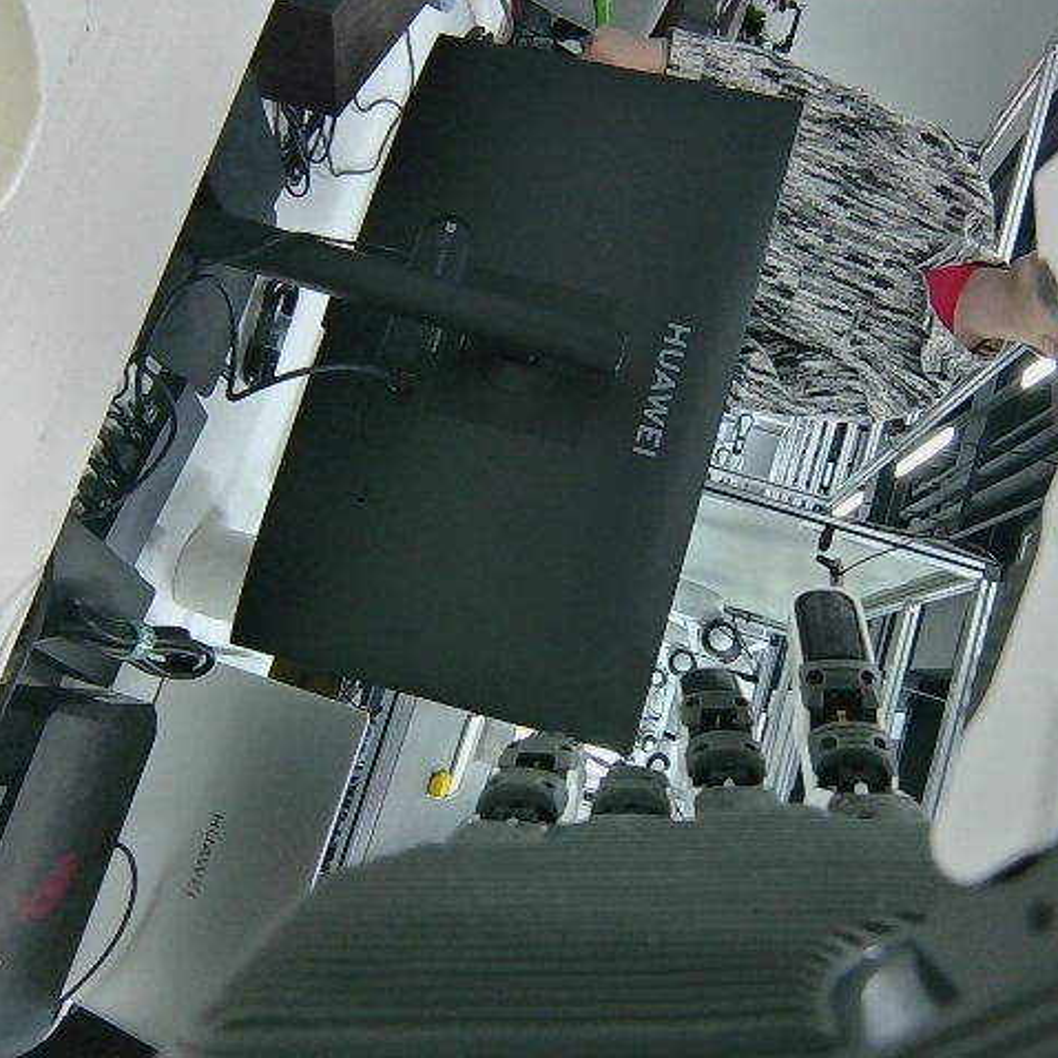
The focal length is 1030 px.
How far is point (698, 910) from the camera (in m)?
0.110
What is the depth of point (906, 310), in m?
1.706
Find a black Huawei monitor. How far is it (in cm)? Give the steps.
Pixel: (472, 536)
Edge pixels: (429, 697), (600, 66)
Size in the image = sqrt((600 - 429)^2 + (697 - 66)^2) = 654 px
Physical size ≈ 52.2 cm
Depth = focal length * physical size / size in the image = 1030 * 52.2 / 654 = 82.2 cm
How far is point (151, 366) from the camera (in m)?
0.746
